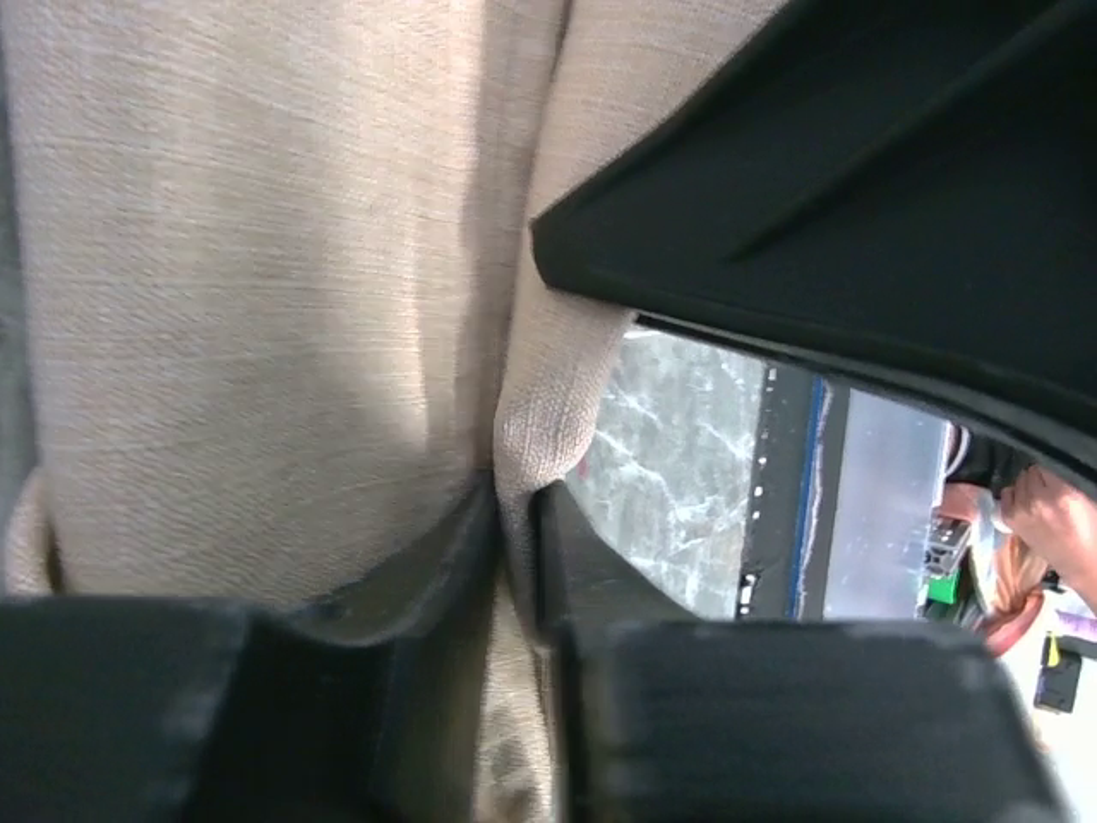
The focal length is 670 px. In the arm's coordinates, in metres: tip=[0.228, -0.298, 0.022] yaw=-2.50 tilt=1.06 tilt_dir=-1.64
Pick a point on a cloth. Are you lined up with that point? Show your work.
Cloth: pixel (295, 324)
Going straight down, the gripper lands at: (515, 494)
Offset right in the picture ~ -0.053 m
Offset up in the picture ~ 0.038 m
Picture right, in the arm's axes = (cos(yaw), sin(yaw)) = (cos(-2.50), sin(-2.50)) = (-0.801, -0.598)
Picture up, in the arm's axes = (-sin(yaw), cos(yaw)) = (0.598, -0.801)
Move = offset right * picture right + offset up * picture up = -0.053 * (-0.801, -0.598) + 0.038 * (0.598, -0.801) = (0.065, 0.001) m
Target = tip + move = (0.228, -0.298) + (0.065, 0.001) = (0.293, -0.297) m
Length of the move = sqrt(0.065**2 + 0.001**2) = 0.065 m
Lined up (within 0.02 m)? 0.065 >= 0.02, so no
